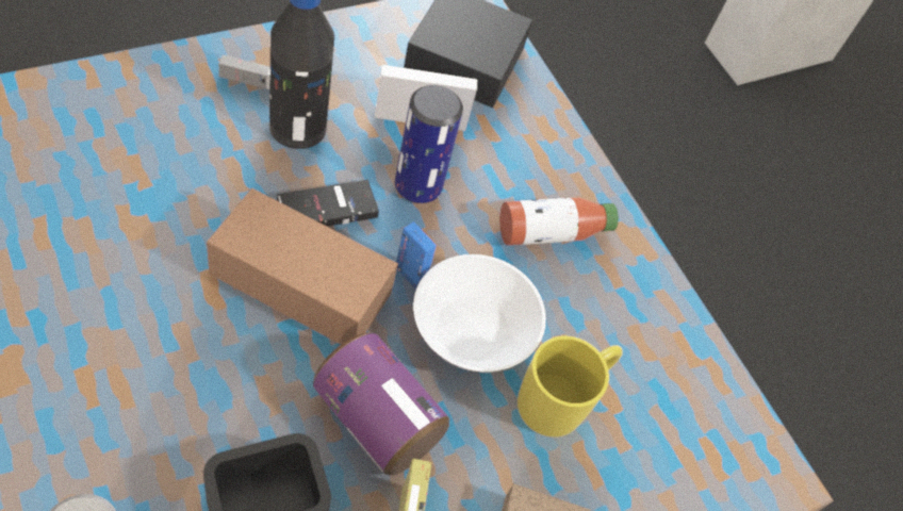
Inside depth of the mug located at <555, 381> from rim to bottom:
7 cm
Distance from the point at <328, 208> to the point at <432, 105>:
16 cm
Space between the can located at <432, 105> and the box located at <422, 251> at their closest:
7 cm
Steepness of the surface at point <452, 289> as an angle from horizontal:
47°
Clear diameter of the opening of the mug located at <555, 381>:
6 cm
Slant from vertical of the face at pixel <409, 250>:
0°
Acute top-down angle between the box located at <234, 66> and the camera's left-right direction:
11°
